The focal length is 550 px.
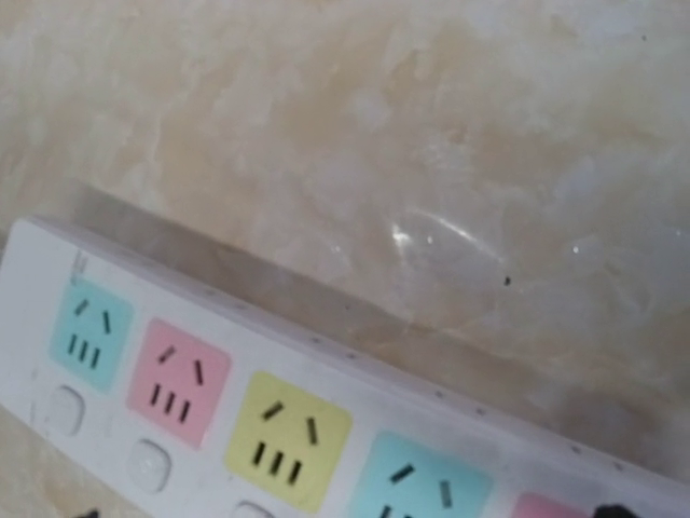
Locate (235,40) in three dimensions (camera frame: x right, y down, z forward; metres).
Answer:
(-0.043, -0.090, 0.217)

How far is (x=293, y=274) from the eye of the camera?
0.641ft

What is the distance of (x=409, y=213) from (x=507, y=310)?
0.046 m

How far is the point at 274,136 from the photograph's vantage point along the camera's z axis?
20.5 cm

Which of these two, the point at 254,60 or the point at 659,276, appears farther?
the point at 254,60

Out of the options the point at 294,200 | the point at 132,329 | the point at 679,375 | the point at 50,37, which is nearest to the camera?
the point at 679,375

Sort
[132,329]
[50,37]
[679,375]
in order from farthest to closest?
[50,37]
[132,329]
[679,375]

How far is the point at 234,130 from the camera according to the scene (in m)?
0.211

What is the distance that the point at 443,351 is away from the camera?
17.5cm

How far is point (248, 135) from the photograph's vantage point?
8.21 inches

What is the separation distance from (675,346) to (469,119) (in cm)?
9.9

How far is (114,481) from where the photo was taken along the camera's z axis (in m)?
0.176

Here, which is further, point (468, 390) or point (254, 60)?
point (254, 60)

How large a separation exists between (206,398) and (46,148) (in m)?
0.162

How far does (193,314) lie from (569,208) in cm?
12.4

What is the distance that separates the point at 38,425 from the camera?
190 mm

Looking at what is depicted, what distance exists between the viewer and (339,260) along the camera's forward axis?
0.624ft

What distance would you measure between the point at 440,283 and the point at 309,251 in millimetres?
48

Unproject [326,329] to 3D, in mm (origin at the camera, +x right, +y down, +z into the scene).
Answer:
(-5, 24, 189)

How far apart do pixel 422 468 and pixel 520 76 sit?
13.0 cm

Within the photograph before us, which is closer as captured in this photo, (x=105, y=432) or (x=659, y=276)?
(x=659, y=276)

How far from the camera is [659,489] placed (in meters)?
0.127

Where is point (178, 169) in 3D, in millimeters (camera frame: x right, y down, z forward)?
(-66, -36, 218)
